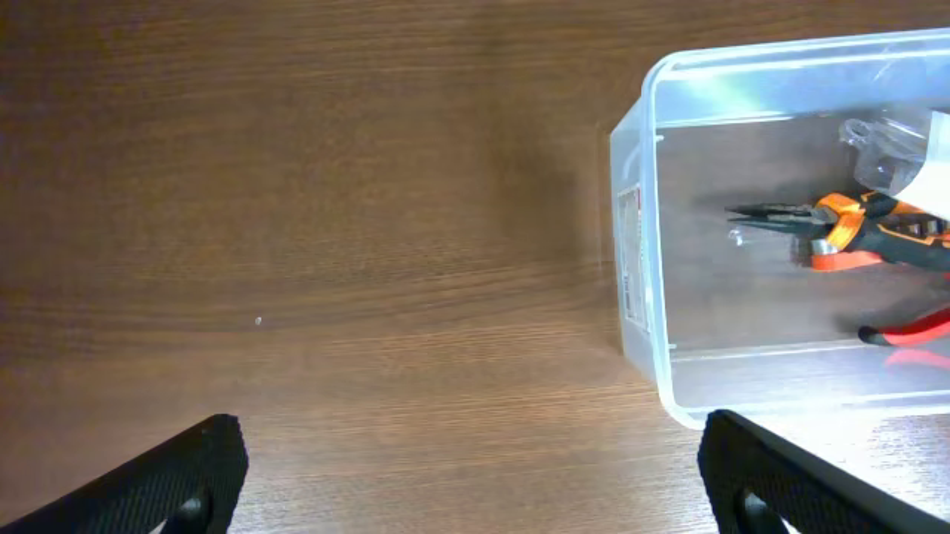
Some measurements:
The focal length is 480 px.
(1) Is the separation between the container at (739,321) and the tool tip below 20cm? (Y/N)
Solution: N
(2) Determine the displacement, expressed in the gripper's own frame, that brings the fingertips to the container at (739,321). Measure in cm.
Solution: Right by 18.2cm; down by 10.7cm; forward by 21.2cm
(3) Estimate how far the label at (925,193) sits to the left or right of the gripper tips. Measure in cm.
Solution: Right by 26.7cm
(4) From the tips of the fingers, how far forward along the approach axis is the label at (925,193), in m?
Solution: 0.205m
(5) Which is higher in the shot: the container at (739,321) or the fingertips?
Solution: The container at (739,321)
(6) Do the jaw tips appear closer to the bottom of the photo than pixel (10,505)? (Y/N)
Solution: N
